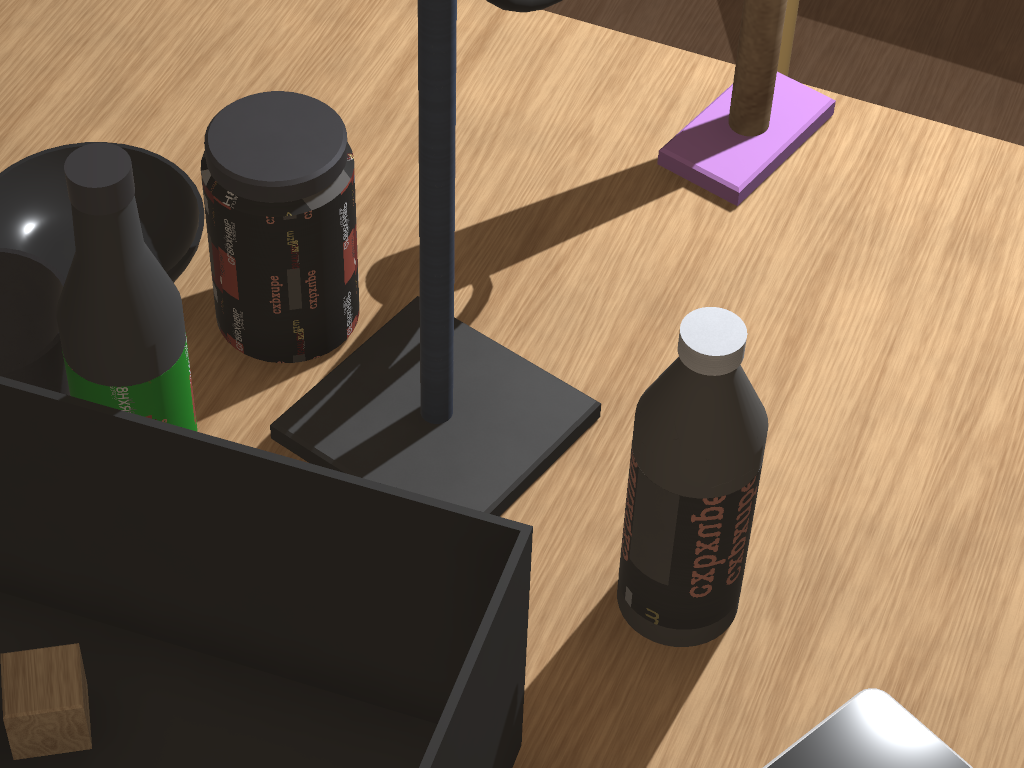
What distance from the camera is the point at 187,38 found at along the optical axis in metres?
1.431

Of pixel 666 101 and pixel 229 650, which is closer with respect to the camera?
pixel 229 650

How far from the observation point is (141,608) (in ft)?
3.607

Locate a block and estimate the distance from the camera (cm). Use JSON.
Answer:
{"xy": [45, 701], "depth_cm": 104.5}

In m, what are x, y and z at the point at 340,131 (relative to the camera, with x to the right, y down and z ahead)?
(-0.089, -0.132, 1.170)

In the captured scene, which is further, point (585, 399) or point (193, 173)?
point (193, 173)

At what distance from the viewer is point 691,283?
1295 millimetres

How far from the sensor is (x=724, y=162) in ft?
4.407

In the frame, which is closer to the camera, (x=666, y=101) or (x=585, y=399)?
(x=585, y=399)

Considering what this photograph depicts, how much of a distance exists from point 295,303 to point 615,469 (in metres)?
0.193

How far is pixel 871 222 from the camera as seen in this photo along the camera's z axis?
4.375ft

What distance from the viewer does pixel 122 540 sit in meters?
1.062

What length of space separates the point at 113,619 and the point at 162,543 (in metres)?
0.083

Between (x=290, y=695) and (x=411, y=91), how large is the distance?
1.496 feet

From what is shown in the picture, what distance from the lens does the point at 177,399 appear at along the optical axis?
3.626 ft

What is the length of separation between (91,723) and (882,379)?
0.472 meters

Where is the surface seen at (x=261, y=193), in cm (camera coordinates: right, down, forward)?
(-12.8, -9.7, 114.7)

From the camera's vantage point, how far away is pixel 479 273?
129.6cm
